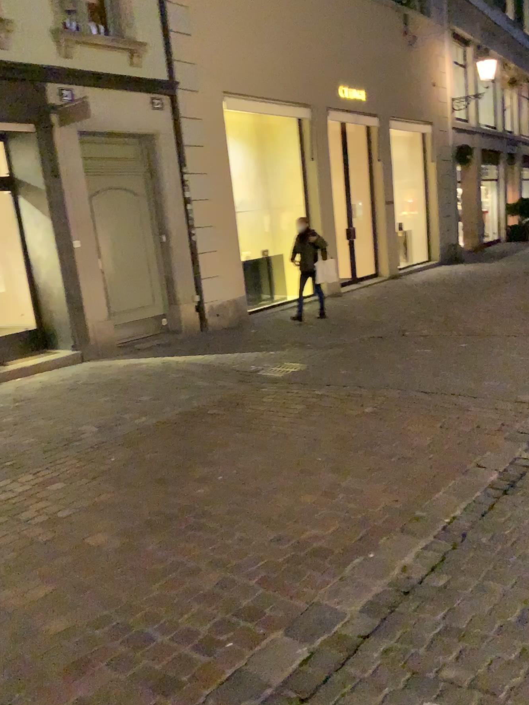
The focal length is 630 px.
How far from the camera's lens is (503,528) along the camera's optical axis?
2762 millimetres

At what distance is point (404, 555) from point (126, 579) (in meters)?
1.16

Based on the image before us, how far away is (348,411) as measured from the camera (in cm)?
457

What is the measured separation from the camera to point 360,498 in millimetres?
3199

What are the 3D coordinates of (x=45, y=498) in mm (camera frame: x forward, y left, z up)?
(3587, 1244, -832)

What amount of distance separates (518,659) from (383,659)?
15.8 inches

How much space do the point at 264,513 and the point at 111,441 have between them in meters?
1.79

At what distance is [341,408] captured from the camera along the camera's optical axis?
15.3 feet

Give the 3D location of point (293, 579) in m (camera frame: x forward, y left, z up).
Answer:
(2.51, -0.12, -0.90)

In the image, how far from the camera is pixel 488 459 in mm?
3559

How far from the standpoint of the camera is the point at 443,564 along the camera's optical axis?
2.52 metres

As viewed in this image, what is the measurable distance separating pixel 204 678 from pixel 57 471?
232cm

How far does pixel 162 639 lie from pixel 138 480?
158 centimetres

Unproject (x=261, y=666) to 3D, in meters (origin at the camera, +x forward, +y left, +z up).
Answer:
(2.03, 0.01, -1.01)

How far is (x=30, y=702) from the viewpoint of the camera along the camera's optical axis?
6.40 feet

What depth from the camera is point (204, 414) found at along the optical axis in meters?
4.95

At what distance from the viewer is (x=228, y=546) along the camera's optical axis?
2.81 meters

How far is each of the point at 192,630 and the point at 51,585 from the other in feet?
2.44
